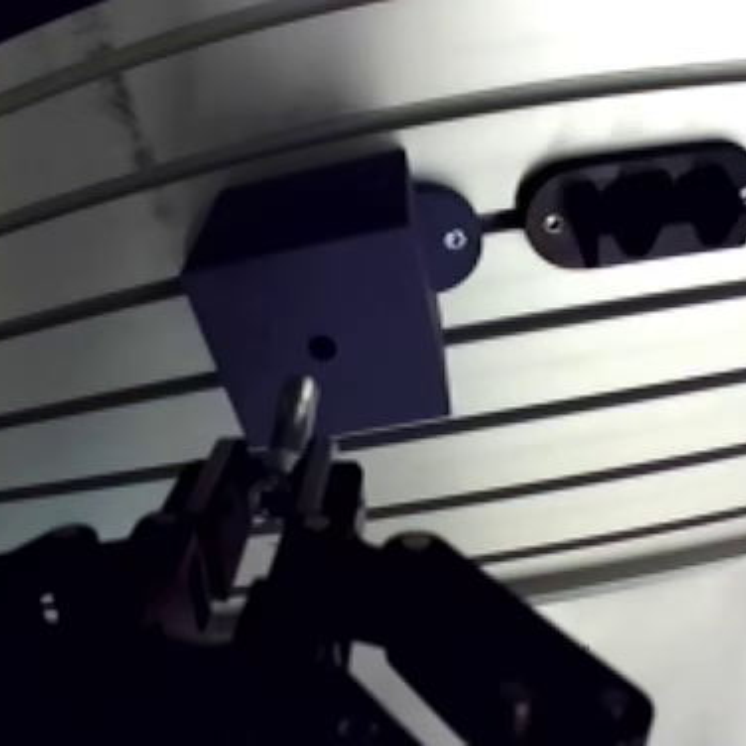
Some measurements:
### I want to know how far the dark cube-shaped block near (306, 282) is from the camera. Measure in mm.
approx. 233 mm

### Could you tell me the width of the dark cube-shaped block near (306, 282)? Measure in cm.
approx. 7.5 cm

